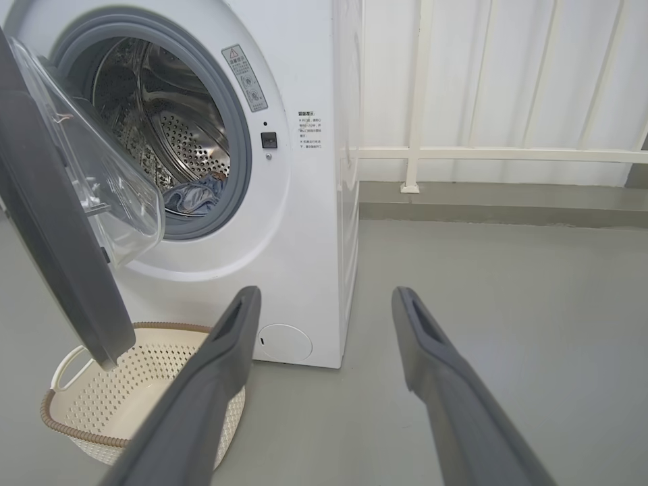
Relative to the camera, the spot at pixel (82, 466) sits at a depth of 49 centimeters.
Weighing the clothes at (196, 196) against the spot at pixel (439, 160) for camera distance, the nearer is the clothes at (196, 196).
The distance between the lens and the white railing at (559, 154) is 108 centimeters.
Looking through the camera, the spot at pixel (180, 56) is about 39 centimeters away.
For the spot at pixel (345, 118) versus the spot at pixel (532, 159), closer to the camera is the spot at pixel (345, 118).
Seen from the camera, the spot at pixel (40, 260) lies at a depth of 20 centimeters.
The depth at the spot at pixel (462, 119) is 110 centimeters.
